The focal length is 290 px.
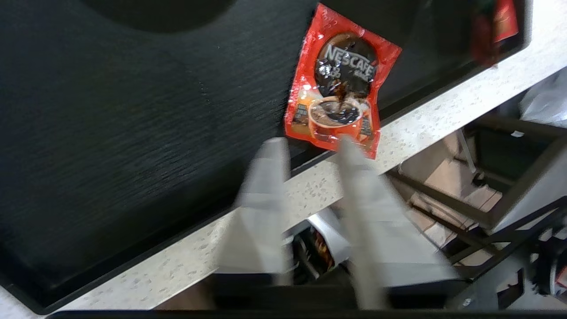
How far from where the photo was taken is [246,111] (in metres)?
0.184

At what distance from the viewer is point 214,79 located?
0.172 metres

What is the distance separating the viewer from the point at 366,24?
0.184 metres

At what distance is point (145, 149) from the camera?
0.557 ft

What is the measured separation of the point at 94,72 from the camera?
5.83 inches

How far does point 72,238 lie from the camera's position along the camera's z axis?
165mm

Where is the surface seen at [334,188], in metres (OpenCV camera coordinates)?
(0.038, 0.019, 0.218)

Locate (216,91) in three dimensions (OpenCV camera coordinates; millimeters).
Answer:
(-41, -44, 175)

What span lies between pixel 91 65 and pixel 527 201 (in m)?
1.157

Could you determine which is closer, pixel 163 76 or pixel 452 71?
pixel 163 76

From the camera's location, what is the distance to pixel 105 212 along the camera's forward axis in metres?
0.170

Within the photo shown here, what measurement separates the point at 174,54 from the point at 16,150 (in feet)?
0.308

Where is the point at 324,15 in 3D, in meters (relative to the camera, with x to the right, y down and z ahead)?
(0.023, -0.086, 0.167)

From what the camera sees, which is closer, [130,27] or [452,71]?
[130,27]

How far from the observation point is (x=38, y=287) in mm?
165

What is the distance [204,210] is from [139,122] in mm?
69

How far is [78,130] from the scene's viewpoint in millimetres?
153

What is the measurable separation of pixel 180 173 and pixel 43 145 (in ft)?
0.231

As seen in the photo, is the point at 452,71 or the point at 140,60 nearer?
the point at 140,60

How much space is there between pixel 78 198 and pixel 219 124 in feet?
0.297

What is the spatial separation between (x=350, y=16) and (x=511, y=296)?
0.480m
